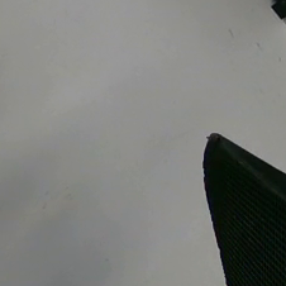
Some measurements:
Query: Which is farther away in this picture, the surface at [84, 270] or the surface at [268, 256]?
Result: The surface at [84, 270] is further away.
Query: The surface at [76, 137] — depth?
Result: The camera is 41.3 cm from the surface at [76, 137].
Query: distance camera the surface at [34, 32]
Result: Estimated at 41.4 cm.
